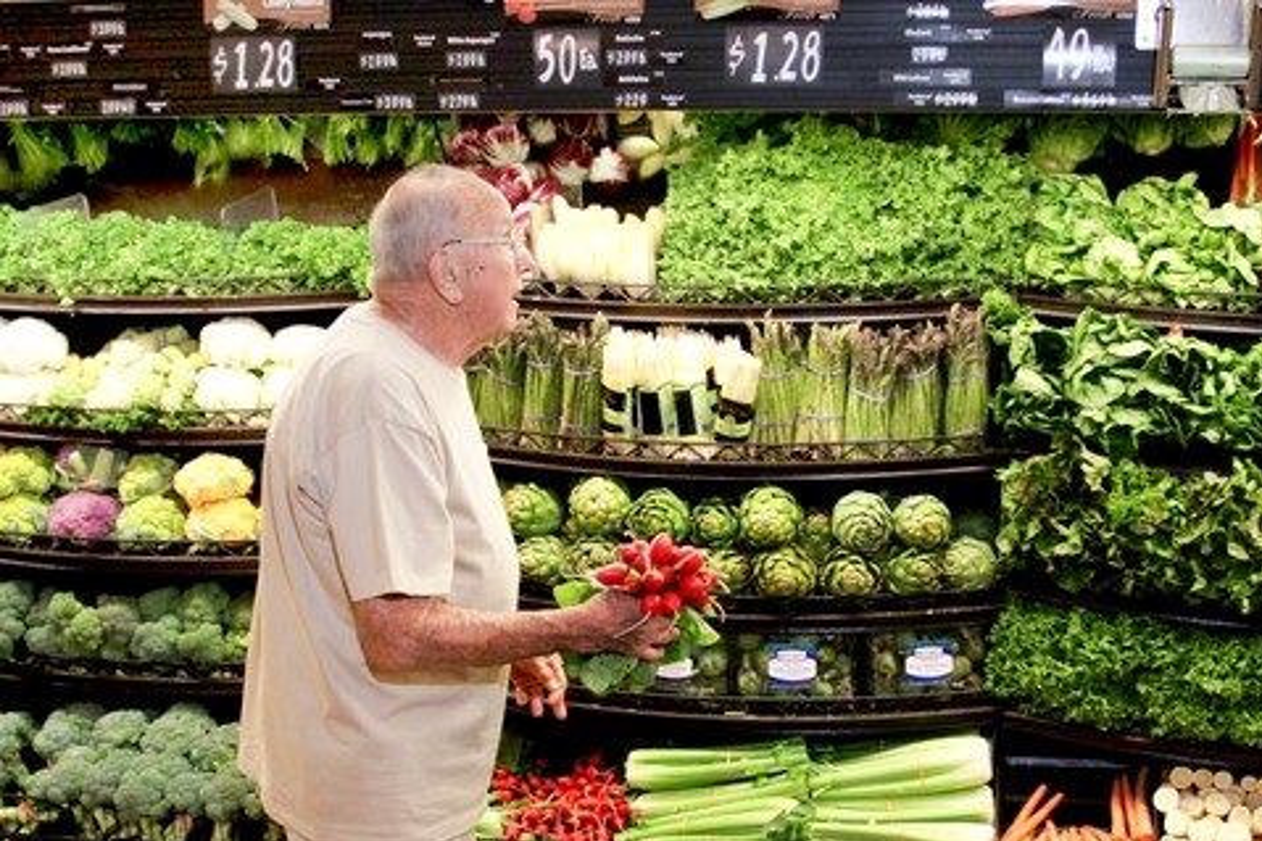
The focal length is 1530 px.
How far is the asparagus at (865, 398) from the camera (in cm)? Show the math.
Edges: (871, 327), (864, 456)
True size ≈ 35.0 cm
Apparent size = √((871 - 864)² + (456 - 327)²) = 129 px
Depth = focal length · true size / apparent size = 1530 · 35.0 / 129 = 415.1 cm
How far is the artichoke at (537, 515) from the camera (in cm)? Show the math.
Edges: (506, 511), (564, 511)
True size ≈ 16.4 cm
Apparent size = 564 - 506 = 58 px
Depth = focal length · true size / apparent size = 1530 · 16.4 / 58 = 432.6 cm
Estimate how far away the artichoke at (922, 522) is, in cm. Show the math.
Edges: (892, 522), (952, 522)
True size ≈ 16.3 cm
Apparent size = 952 - 892 = 60 px
Depth = focal length · true size / apparent size = 1530 · 16.3 / 60 = 415.6 cm
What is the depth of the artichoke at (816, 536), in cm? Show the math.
Edges: (819, 509), (819, 564)
True size ≈ 15.2 cm
Apparent size = 564 - 509 = 55 px
Depth = focal length · true size / apparent size = 1530 · 15.2 / 55 = 422.8 cm
